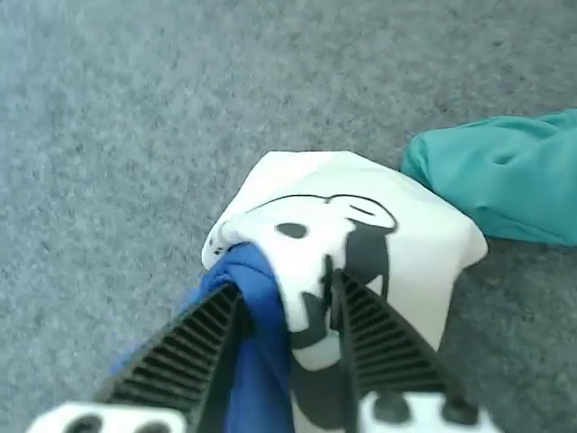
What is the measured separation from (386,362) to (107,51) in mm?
298

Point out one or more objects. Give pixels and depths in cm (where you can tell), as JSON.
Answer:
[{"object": "blue shirt", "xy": [257, 335]}, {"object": "bunched white shirt", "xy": [361, 226]}, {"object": "teal shirt", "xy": [505, 180], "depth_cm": 21.6}]

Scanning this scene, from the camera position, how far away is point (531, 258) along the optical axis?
260mm

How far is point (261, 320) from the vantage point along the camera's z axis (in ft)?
0.422

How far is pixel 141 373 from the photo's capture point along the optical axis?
8.8 cm

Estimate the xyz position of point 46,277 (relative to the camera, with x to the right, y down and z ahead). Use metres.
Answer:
(-0.155, 0.038, 0.263)

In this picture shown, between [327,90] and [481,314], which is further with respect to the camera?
[327,90]

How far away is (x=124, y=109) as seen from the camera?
28.7 centimetres

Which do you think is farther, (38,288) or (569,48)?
(569,48)

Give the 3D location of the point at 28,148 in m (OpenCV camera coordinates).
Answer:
(-0.179, -0.049, 0.282)

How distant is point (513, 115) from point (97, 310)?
0.992ft

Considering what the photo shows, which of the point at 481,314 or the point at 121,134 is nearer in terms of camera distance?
the point at 481,314

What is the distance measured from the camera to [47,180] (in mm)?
277

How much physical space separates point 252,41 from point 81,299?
0.211 metres

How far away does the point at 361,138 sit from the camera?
27.8 cm

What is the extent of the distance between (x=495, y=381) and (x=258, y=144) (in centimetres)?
21.0

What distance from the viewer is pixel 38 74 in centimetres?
29.4

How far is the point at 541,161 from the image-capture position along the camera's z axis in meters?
0.220
